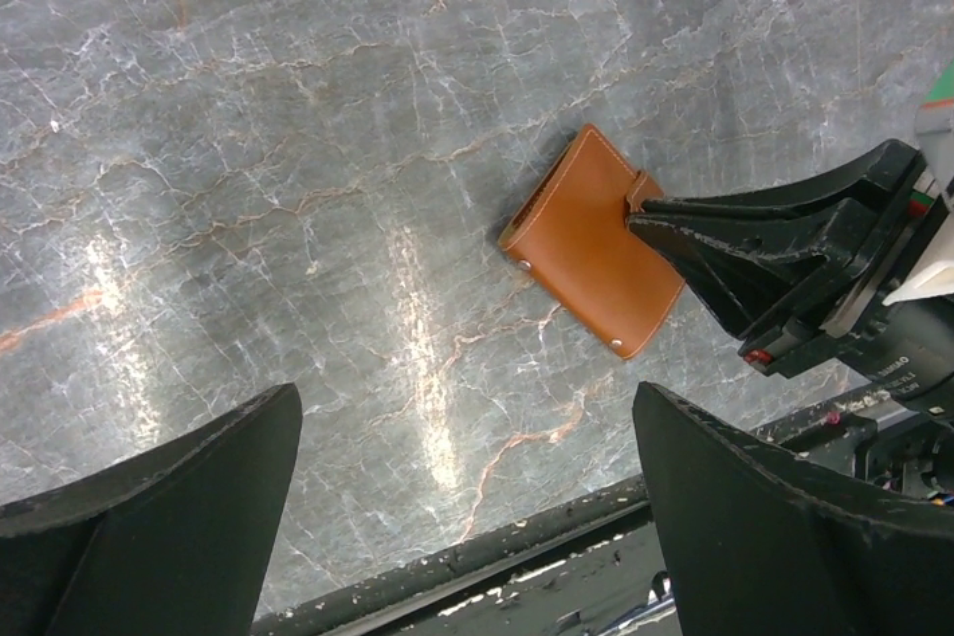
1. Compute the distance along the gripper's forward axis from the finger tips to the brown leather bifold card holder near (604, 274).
Approximately 13.1 centimeters.
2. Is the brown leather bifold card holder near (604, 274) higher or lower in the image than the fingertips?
Higher.
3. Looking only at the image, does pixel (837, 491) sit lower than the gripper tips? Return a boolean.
True.
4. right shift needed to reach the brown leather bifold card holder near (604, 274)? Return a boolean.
True
